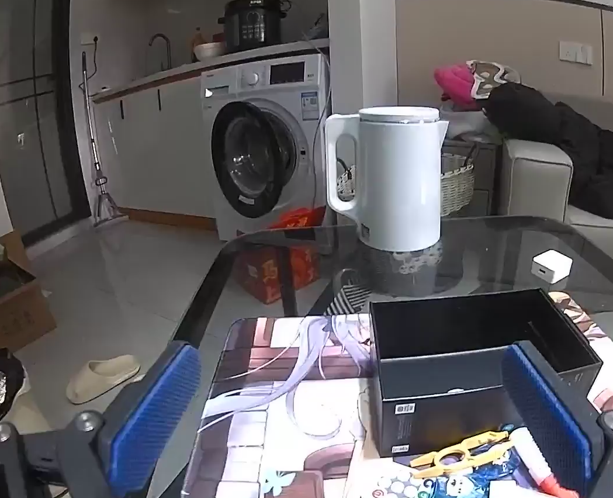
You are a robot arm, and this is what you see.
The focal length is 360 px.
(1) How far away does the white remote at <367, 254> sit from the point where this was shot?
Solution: I can't answer that: there isn't a white remote in the photo.
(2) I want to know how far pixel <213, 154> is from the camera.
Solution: Pixel <213, 154> lies at roughly 1.52 m from the camera.
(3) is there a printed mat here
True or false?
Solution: True.
